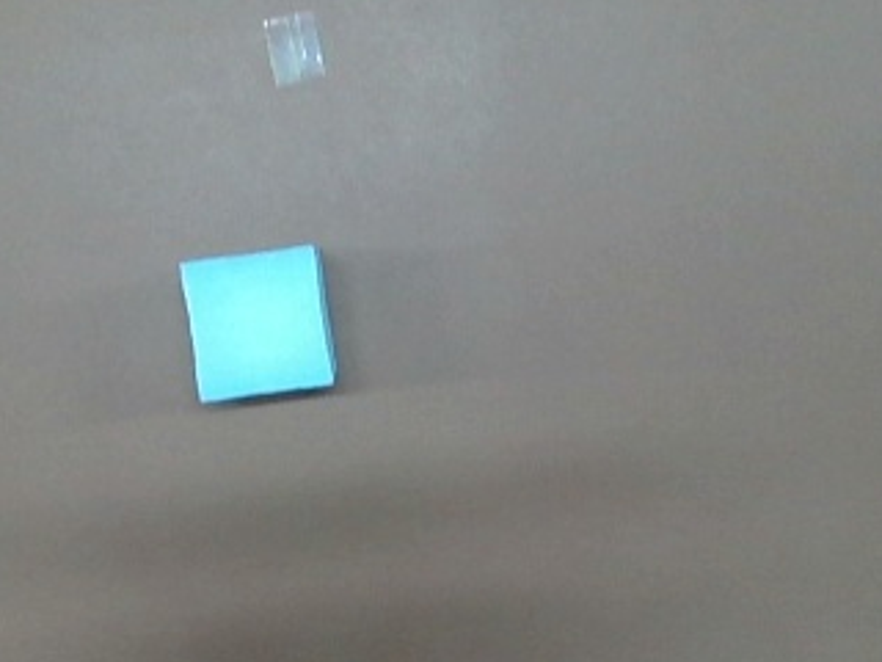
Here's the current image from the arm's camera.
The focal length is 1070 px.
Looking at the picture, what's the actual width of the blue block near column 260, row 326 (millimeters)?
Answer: about 60 millimeters
